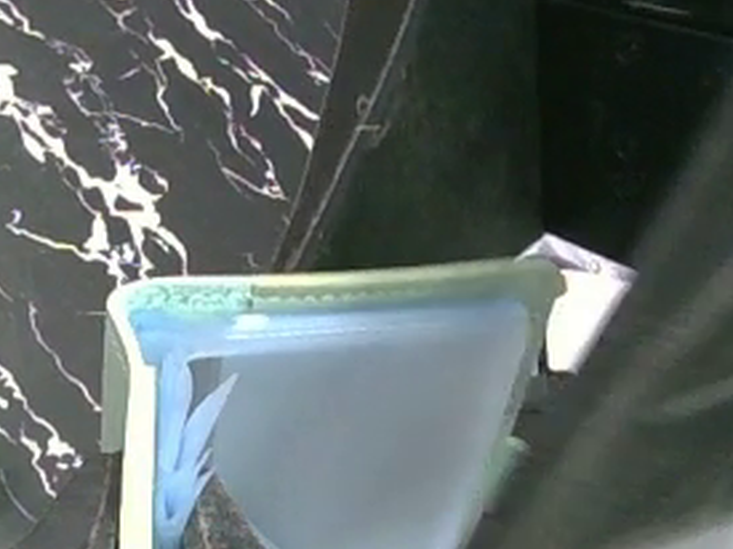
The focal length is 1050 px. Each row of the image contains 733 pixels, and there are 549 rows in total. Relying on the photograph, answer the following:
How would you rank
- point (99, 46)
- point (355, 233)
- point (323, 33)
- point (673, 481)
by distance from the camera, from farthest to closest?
point (323, 33)
point (99, 46)
point (355, 233)
point (673, 481)

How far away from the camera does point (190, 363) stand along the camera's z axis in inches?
5.90

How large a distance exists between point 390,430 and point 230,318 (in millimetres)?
36

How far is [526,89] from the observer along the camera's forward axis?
19.8 cm

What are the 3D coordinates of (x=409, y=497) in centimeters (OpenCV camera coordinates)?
(0.7, 3.8, 17.9)

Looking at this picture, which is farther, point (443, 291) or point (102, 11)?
point (102, 11)

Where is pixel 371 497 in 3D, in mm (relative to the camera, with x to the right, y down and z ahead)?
(1, 37, 176)

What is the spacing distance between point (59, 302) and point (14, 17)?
15.4 cm

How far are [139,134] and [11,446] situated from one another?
0.616 ft

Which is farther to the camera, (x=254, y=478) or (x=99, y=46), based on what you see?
(x=99, y=46)

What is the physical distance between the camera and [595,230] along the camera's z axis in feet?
0.68

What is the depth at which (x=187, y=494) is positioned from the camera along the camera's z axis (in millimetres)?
126

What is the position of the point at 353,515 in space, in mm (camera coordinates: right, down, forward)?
(-2, 40, 176)

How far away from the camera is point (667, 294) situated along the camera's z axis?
13.5cm

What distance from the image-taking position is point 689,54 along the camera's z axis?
0.17 metres

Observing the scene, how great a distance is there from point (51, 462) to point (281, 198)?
21.4 cm

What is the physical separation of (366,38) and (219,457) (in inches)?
2.80

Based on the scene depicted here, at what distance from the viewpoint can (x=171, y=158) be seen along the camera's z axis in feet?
1.80

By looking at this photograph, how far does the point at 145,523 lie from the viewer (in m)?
0.11

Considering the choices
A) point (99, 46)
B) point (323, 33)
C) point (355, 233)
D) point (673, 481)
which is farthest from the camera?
point (323, 33)

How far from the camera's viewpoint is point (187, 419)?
0.15m

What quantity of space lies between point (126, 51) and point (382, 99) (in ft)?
1.37

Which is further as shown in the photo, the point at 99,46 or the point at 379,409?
the point at 99,46
